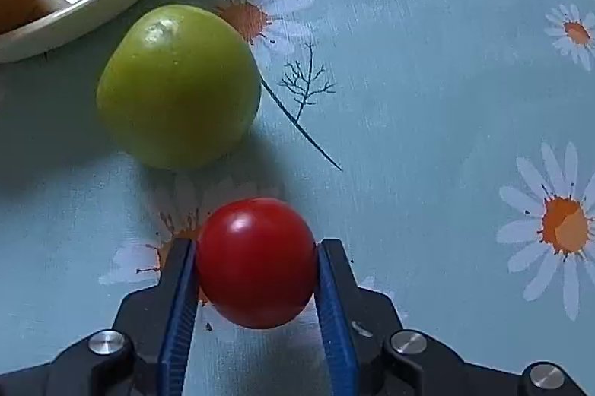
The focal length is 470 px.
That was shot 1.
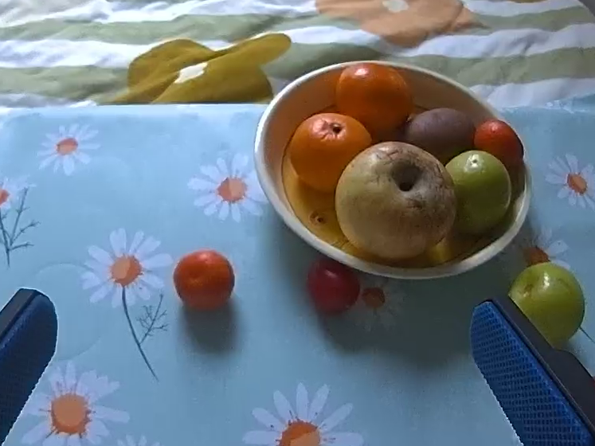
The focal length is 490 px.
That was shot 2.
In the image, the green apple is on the right.
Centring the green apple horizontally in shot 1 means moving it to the right.
